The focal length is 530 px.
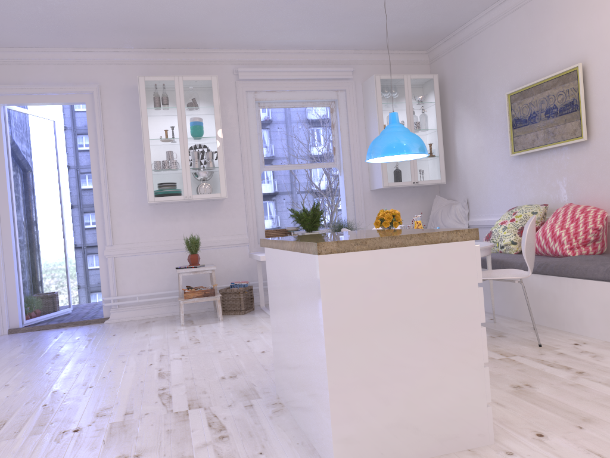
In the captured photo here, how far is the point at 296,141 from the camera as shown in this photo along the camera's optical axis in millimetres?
6412

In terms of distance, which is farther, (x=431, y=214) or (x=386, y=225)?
(x=431, y=214)

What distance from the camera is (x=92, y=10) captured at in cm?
468

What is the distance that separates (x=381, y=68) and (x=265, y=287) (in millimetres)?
3033

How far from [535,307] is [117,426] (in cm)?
306

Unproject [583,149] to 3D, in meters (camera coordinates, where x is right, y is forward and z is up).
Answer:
(2.32, 4.41, 0.66)

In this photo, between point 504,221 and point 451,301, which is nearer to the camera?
point 451,301

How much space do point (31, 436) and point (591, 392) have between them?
2685mm

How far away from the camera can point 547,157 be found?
4.83 m

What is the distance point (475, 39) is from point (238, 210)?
3.22 metres

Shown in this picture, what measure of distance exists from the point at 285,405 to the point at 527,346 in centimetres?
173

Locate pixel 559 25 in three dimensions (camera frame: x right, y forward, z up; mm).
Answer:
(2195, 4553, 1748)

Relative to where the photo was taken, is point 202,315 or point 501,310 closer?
point 501,310

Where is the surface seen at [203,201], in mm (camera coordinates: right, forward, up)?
(-1149, 5977, 307)

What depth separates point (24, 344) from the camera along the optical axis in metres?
4.81

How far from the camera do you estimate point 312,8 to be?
5029mm

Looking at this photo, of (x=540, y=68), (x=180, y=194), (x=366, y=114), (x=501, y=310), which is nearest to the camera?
(x=501, y=310)

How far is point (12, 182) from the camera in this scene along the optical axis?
5692 millimetres

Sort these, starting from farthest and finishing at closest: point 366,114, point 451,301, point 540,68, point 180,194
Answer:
point 366,114
point 180,194
point 540,68
point 451,301

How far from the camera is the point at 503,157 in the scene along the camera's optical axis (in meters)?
5.43

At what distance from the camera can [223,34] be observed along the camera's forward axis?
18.1 ft

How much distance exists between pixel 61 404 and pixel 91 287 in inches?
244

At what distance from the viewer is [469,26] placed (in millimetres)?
5767
